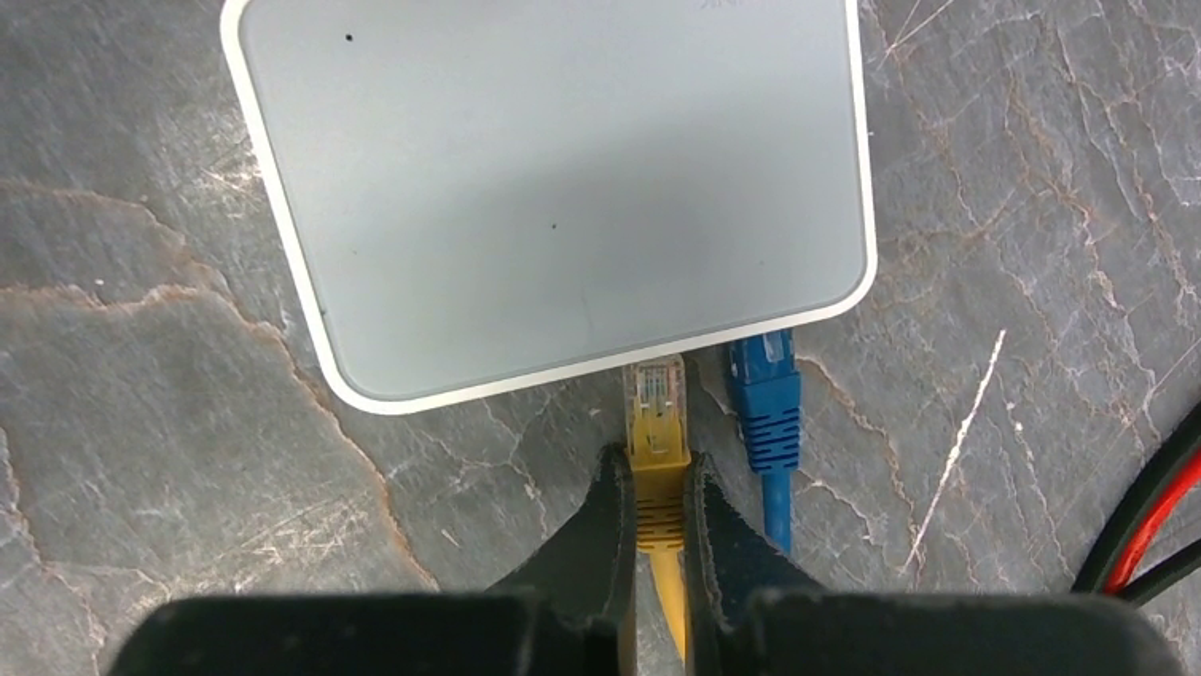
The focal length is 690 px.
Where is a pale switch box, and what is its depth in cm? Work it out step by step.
Position in the image: (550, 176)
Edge pixels: (273, 206), (870, 206)
Span in the image = 870 - 273 = 597 px
True span ≈ 9.8 cm
Depth = focal length * true span / span in the image = 690 * 9.8 / 597 = 11.3 cm
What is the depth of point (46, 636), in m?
0.129
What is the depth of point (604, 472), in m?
0.129
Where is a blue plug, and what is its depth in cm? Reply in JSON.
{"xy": [765, 407], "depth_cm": 14.6}
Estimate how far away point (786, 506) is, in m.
0.158
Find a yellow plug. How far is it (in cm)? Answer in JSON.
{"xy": [657, 418], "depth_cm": 13.2}
